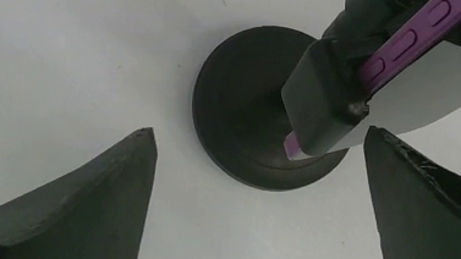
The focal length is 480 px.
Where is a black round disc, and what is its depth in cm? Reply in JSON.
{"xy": [241, 121], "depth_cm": 31.0}
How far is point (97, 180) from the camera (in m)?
0.100
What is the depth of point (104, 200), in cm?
10.1
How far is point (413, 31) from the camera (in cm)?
10.8
